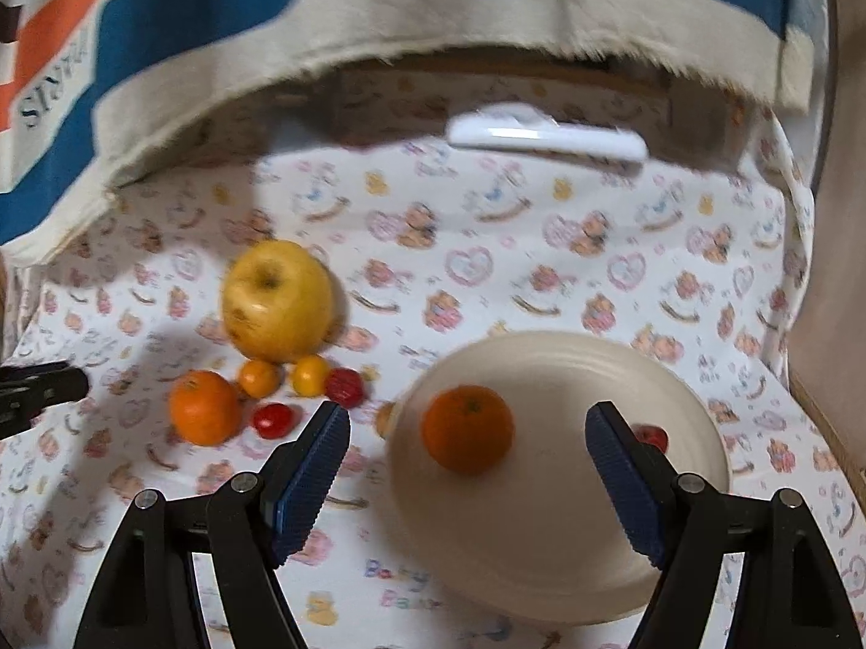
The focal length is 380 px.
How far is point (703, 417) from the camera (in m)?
0.198
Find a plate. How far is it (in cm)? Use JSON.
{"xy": [528, 537], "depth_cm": 16.3}
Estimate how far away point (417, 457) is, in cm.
18.9
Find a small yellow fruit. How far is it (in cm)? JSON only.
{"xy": [309, 372], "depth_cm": 23.2}
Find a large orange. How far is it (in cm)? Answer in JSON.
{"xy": [466, 427], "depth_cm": 18.0}
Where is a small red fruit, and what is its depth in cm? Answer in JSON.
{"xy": [344, 385], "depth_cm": 22.7}
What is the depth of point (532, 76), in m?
0.330
